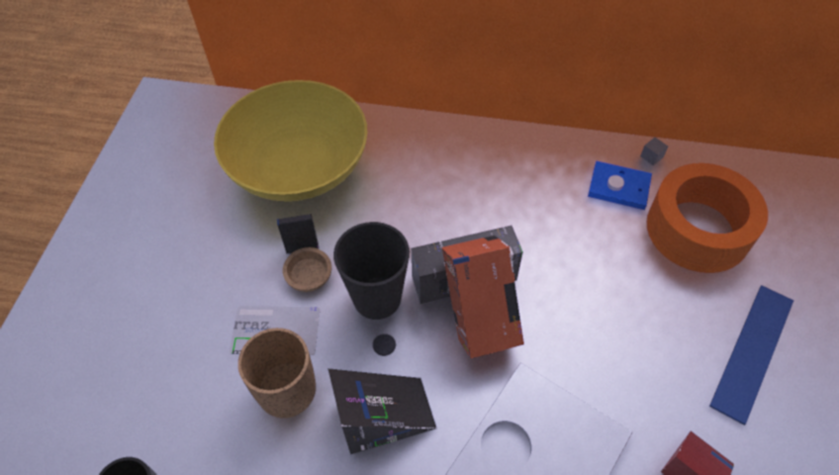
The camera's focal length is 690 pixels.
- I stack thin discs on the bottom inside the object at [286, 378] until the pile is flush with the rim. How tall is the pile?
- around 67 millimeters
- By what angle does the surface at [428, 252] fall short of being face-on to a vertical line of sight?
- around 0°
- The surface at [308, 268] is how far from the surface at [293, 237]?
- around 38 millimeters
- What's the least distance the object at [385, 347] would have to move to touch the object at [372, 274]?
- around 17 millimeters
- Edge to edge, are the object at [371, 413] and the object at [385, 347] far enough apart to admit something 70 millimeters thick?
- no
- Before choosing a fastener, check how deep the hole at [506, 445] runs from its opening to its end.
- around 9 millimeters
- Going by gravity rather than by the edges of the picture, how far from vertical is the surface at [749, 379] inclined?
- around 90°
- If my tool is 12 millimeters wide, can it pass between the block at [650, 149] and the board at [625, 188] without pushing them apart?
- yes
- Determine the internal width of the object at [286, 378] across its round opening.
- around 57 millimeters
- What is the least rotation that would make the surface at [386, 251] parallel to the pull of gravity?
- around 7°
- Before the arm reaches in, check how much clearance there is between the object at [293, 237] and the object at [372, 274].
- around 58 millimeters
